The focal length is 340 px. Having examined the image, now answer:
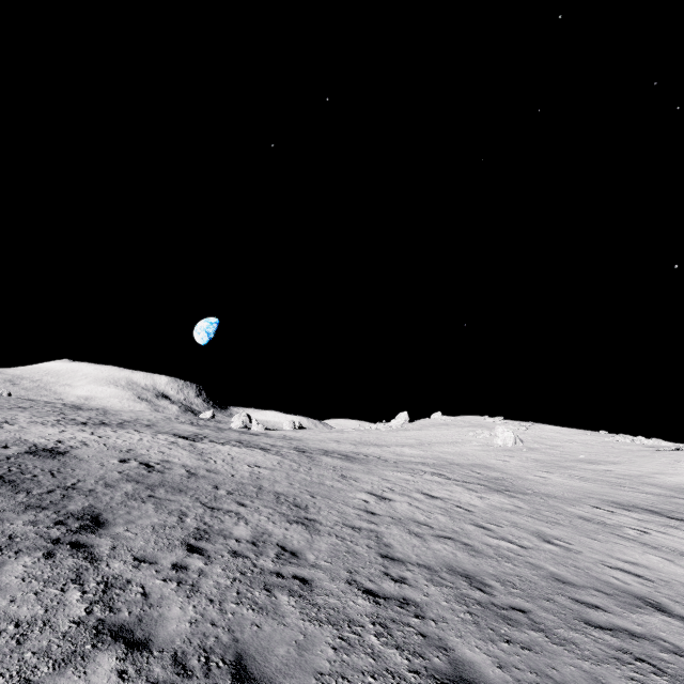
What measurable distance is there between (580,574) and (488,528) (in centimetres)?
340

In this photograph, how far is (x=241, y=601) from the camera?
5.20 m

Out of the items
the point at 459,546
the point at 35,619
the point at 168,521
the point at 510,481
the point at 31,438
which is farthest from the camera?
the point at 510,481

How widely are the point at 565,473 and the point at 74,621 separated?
33.2 meters

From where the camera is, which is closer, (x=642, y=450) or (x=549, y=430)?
(x=642, y=450)

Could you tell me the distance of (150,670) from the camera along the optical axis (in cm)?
355

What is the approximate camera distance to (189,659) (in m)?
3.80

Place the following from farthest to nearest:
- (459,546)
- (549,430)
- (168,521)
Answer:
(549,430) → (459,546) → (168,521)

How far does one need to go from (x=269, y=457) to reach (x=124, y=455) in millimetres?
8798

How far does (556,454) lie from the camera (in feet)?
122

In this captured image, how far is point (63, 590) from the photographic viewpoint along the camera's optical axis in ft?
15.5

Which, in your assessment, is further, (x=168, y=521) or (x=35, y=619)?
(x=168, y=521)

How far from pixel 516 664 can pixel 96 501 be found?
32.1ft

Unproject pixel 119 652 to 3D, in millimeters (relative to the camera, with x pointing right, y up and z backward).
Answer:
(-2436, -3394, -3738)

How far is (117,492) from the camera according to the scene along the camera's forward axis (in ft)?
33.3

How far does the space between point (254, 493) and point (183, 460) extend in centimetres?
697

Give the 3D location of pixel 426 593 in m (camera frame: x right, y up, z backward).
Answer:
(1.61, -4.78, -6.50)

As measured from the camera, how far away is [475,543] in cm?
1023

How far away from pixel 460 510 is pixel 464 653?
1037cm

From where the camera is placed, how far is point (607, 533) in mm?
13398

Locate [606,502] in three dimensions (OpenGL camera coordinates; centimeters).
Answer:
(1491, -907, -1928)

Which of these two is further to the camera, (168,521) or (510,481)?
(510,481)

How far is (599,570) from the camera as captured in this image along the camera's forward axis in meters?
9.36
